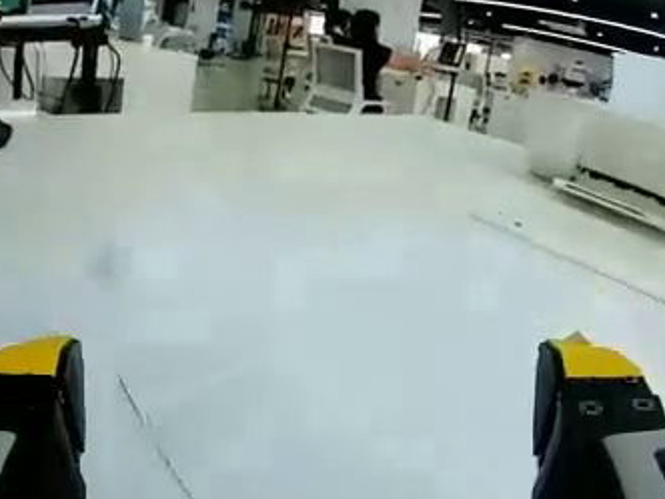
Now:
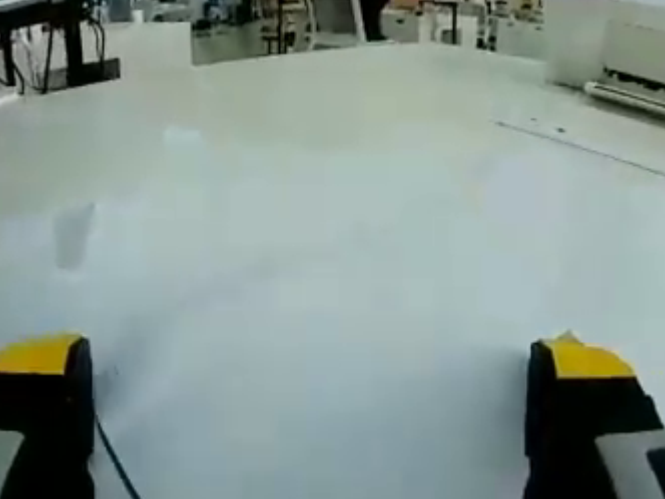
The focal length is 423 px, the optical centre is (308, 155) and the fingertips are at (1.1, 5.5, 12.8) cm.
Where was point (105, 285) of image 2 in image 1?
[105, 315]
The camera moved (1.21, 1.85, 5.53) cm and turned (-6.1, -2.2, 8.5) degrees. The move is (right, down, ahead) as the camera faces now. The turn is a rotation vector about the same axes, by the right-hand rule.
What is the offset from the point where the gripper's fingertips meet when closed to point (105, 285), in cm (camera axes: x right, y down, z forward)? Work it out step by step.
Same point in image 1: (105, 315)
Lens distortion: too large to triangulate
Depth ≈ 14.4 cm
Right of the camera ≈ -7.8 cm
Down from the camera ≈ 5.0 cm
From the fingertips = (right, down, depth) - fingertips = (-7.8, 5.0, 14.4) - (1.1, 5.5, 12.8) = (-8.9, -0.5, 1.6) cm
Is that point where the fingertips would close? no
